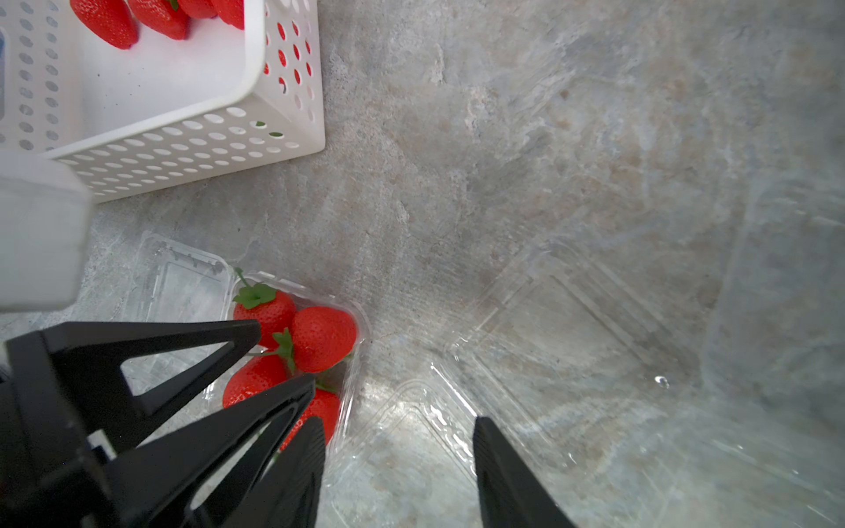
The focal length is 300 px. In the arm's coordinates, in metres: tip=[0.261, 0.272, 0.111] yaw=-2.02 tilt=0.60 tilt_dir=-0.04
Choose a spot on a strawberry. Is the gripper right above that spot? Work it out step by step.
Strawberry: at (268, 305)
Going straight down, the gripper lands at: (446, 361)
Offset right in the image ≈ -0.108 m
Offset up in the image ≈ 0.033 m
Image right, in the arm's axes = (cos(yaw), sin(yaw)) = (cos(-2.02), sin(-2.02)) = (-0.434, -0.901)
Image up, in the arm's axes = (-sin(yaw), cos(yaw)) = (0.901, -0.434)
Move = offset right · image right + offset up · image up = -0.108 · (-0.434, -0.901) + 0.033 · (0.901, -0.434) = (0.077, 0.083) m
New position = tip + move = (0.261, 0.272) + (0.077, 0.083) = (0.338, 0.355) m
Length of the move = √(0.077² + 0.083²) = 0.113 m
Lined up (within 0.02 m)? 0.113 ≥ 0.02, so no
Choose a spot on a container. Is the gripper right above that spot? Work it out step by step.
Container: at (186, 284)
Going straight down, the gripper lands at: (446, 361)
Offset right in the image ≈ -0.217 m
Offset up in the image ≈ 0.045 m
Image right, in the arm's axes = (cos(yaw), sin(yaw)) = (cos(-2.02), sin(-2.02)) = (-0.434, -0.901)
Image up, in the arm's axes = (-sin(yaw), cos(yaw)) = (0.901, -0.434)
Move = offset right · image right + offset up · image up = -0.217 · (-0.434, -0.901) + 0.045 · (0.901, -0.434) = (0.135, 0.176) m
New position = tip + move = (0.261, 0.272) + (0.135, 0.176) = (0.396, 0.448) m
Length of the move = √(0.135² + 0.176²) = 0.222 m
Lined up (within 0.02 m)? 0.222 ≥ 0.02, so no
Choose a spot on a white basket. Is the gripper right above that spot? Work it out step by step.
White basket: at (163, 133)
Going straight down, the gripper lands at: (446, 361)
Offset right in the image ≈ -0.148 m
Offset up in the image ≈ 0.124 m
Image right, in the arm's axes = (cos(yaw), sin(yaw)) = (cos(-2.02), sin(-2.02)) = (-0.434, -0.901)
Image up, in the arm's axes = (-sin(yaw), cos(yaw)) = (0.901, -0.434)
Move = offset right · image right + offset up · image up = -0.148 · (-0.434, -0.901) + 0.124 · (0.901, -0.434) = (0.176, 0.080) m
New position = tip + move = (0.261, 0.272) + (0.176, 0.080) = (0.437, 0.352) m
Length of the move = √(0.176² + 0.080²) = 0.193 m
Lined up (within 0.02 m)? 0.193 ≥ 0.02, so no
